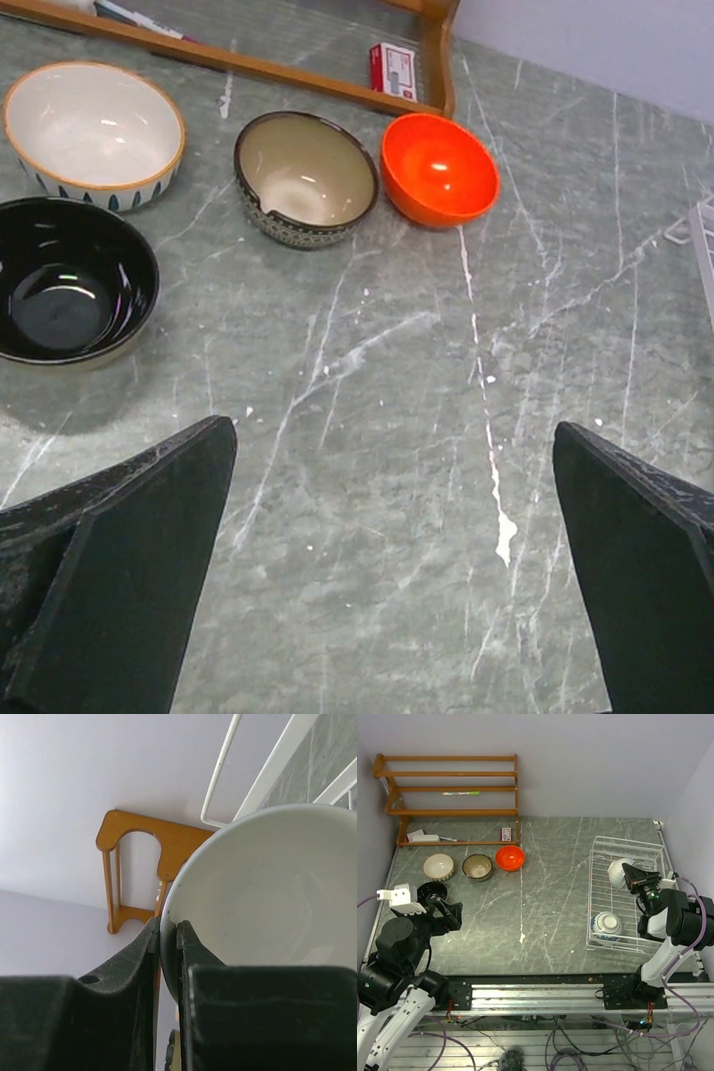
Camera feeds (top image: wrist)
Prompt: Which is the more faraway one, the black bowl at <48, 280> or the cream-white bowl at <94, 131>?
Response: the cream-white bowl

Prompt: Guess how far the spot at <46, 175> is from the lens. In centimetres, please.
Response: approximately 38.7 cm

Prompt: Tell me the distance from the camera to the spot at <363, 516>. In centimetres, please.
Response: approximately 40.5 cm

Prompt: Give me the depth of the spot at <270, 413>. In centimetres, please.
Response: approximately 41.5 cm

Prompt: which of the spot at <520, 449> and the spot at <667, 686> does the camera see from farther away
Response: the spot at <520, 449>

